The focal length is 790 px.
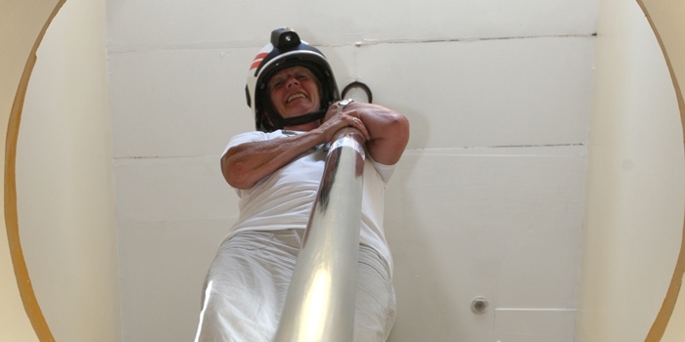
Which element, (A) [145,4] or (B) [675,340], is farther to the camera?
(A) [145,4]

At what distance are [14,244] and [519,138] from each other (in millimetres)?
2604

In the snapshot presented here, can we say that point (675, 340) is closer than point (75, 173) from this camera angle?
Yes

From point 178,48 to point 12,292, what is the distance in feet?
7.62

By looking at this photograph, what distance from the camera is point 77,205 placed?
337 cm

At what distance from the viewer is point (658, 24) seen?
1604 millimetres

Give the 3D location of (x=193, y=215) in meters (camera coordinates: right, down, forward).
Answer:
(-0.73, 0.22, 3.86)

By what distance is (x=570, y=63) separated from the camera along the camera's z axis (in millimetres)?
3703

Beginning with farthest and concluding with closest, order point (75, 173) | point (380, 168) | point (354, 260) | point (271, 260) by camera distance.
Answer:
1. point (75, 173)
2. point (380, 168)
3. point (271, 260)
4. point (354, 260)

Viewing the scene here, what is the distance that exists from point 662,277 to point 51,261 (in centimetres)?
217

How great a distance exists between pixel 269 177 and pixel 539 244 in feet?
5.31

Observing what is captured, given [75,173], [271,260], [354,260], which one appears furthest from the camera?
[75,173]

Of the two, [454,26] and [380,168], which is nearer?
[380,168]

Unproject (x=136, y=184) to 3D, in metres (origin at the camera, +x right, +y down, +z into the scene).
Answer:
(-1.00, 0.06, 3.84)

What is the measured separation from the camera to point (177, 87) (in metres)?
3.79

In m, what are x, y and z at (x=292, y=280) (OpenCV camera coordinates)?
(-0.08, 0.18, 1.29)

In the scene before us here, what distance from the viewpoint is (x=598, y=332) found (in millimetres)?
3416

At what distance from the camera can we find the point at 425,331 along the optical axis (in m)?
3.85

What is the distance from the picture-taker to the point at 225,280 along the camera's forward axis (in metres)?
2.26

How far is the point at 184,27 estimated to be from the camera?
148 inches

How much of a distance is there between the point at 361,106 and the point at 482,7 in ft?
3.96

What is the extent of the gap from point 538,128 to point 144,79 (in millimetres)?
1900

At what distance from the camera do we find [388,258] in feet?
8.58
